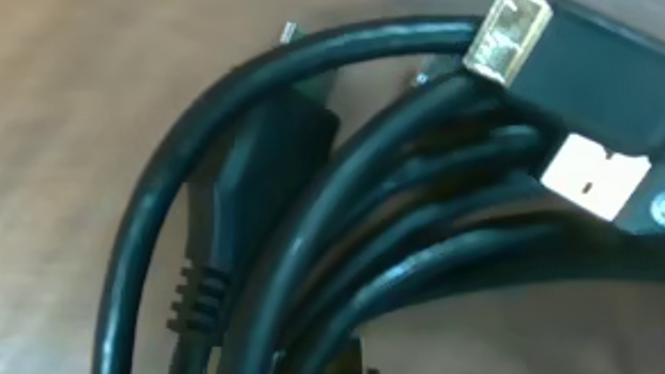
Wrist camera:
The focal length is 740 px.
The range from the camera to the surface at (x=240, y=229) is 10.7 centimetres.
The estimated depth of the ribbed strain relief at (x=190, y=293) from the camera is 10.5 centimetres.
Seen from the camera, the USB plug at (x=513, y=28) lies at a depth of 10.5 centimetres.
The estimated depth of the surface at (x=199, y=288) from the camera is 10.4 centimetres.
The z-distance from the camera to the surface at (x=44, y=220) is 12.5 centimetres.
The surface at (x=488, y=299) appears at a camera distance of 13.4 centimetres.
